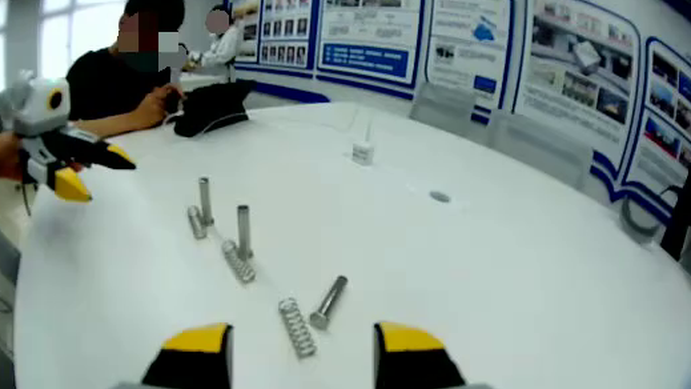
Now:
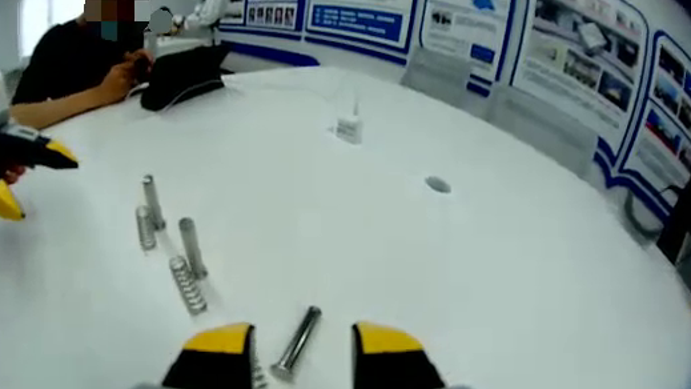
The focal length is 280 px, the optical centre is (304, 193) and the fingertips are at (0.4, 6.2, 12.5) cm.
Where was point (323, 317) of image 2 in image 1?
[348, 286]
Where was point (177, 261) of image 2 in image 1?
[228, 245]
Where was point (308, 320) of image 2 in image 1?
[337, 284]
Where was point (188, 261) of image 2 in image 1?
[238, 244]
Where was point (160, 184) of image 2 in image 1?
[212, 187]
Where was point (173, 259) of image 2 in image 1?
[225, 243]
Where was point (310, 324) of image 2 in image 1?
[339, 286]
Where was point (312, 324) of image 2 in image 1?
[340, 286]
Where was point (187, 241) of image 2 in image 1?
[241, 226]
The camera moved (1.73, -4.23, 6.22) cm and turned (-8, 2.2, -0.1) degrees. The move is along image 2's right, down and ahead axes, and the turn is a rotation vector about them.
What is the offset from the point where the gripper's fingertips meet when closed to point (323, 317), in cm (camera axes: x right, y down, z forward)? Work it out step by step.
Match in image 1: (348, 286)
Lens distortion: small
Without the rotation = (348, 286) rotated by (8, -2.2, 0.1) degrees = (336, 244)
Parallax in y = 244 - 317 = -73 px
Pixels from centre = 244 - 193 = 51 px
Depth = (focal length · move down - pixels from centre · move ahead) / parallax = (280 · (-4.23) - 51 · 6.22) / (-73) = (-1184.4 - 317.22) / (-73) = -1501.62 / (-73) = 20.6 cm
Right of the camera ≈ 1.5 cm
Down from the camera ≈ 9.8 cm
Offset = (right, down, depth) - fingertips = (1.5, 9.8, 20.6) - (0.4, 6.2, 12.5) = (1.1, 3.6, 8.1) cm
Would the fingertips close on that exact spot? no
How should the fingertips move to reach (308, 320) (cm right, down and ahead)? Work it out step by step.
Match in image 1: (337, 284)
Lens distortion: small
Without the rotation = (337, 284) rotated by (8, -2.2, 0.1) degrees = (325, 242)
Parallax in y = 242 - 320 = -78 px
Pixels from centre = 242 - 193 = 49 px
Depth = (focal length · move down - pixels from centre · move ahead) / parallax = (280 · (-4.23) - 49 · 6.22) / (-78) = (-1184.4 - 304.78) / (-78) = -1489.18 / (-78) = 19.1 cm
Right of the camera ≈ 0.3 cm
Down from the camera ≈ 9.3 cm
Offset = (right, down, depth) - fingertips = (0.3, 9.3, 19.1) - (0.4, 6.2, 12.5) = (-0.1, 3.1, 6.6) cm
Would the fingertips close on that exact spot? no
